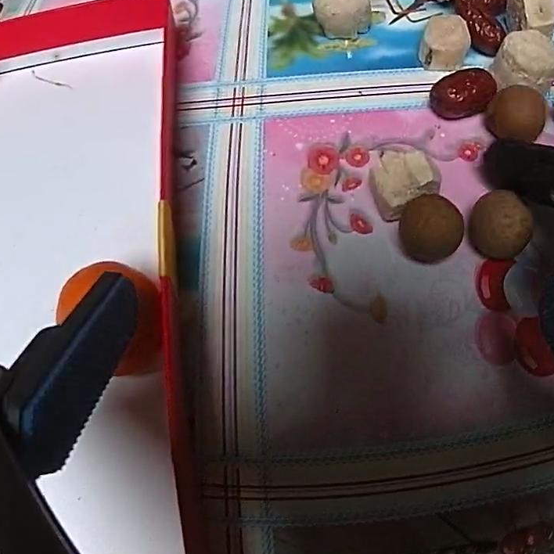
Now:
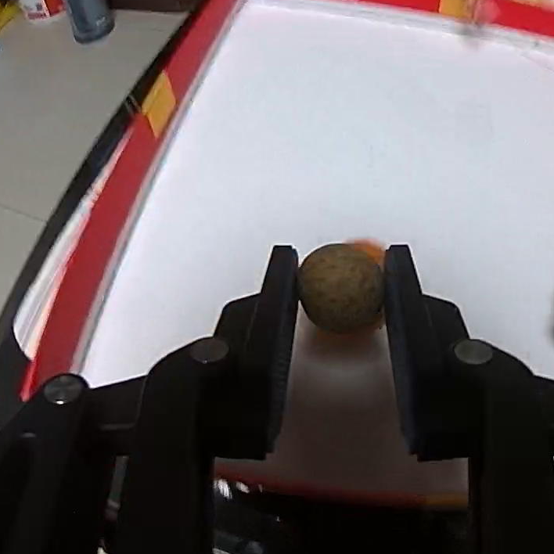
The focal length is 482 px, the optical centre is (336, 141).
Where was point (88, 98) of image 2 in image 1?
out of view
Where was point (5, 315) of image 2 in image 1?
out of view
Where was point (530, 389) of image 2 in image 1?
on the gripper
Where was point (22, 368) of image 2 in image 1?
out of view
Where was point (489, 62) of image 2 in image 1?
out of view
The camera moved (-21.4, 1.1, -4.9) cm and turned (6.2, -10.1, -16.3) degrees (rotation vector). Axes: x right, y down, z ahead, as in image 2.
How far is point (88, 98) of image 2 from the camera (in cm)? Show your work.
Match in image 1: out of view, so can't triangulate
Depth ≈ 131.0 cm
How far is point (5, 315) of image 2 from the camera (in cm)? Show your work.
Match in image 1: out of view, so can't triangulate
Depth ≈ 15.9 cm
